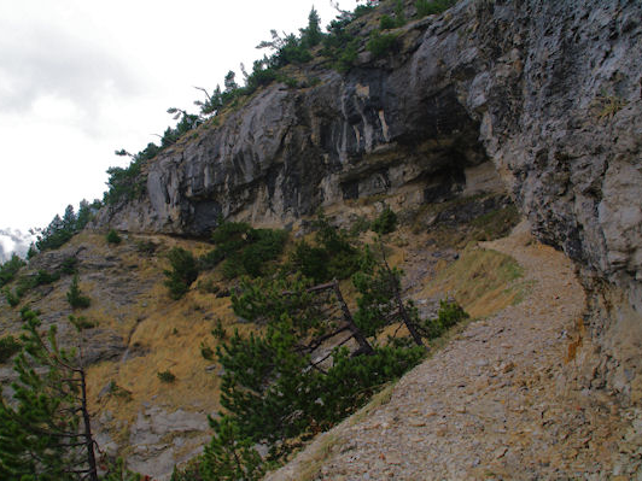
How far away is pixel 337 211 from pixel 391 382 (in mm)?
19446

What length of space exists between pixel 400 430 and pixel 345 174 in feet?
71.1

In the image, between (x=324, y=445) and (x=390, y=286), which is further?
(x=390, y=286)

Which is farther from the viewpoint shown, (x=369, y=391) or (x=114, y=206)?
(x=114, y=206)

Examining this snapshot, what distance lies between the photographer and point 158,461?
39.6 feet

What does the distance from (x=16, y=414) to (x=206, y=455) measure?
3610 millimetres

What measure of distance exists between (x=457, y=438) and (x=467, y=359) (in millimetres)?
2236

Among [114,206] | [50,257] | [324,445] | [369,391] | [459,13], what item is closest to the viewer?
[324,445]

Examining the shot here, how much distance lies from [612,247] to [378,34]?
23840mm

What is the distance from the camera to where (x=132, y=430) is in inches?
543

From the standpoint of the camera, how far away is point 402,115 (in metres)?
21.3

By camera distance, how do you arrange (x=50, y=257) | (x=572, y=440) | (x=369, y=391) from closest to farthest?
(x=572, y=440) < (x=369, y=391) < (x=50, y=257)

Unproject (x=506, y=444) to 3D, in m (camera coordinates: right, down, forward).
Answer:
(1.94, 2.15, 3.67)

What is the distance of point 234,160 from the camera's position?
28264 millimetres

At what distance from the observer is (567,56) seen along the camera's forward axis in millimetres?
3819

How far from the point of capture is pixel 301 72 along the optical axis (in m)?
30.9

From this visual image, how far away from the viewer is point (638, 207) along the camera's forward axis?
2.74 metres

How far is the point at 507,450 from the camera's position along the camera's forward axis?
357 cm

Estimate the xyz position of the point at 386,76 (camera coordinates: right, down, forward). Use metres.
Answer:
(4.20, -10.61, 22.13)

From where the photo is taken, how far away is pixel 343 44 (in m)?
29.5

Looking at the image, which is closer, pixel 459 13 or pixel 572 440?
pixel 572 440

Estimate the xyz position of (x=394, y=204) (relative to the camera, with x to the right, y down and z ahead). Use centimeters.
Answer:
(500, -251, 2373)

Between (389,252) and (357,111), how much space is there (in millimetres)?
10099
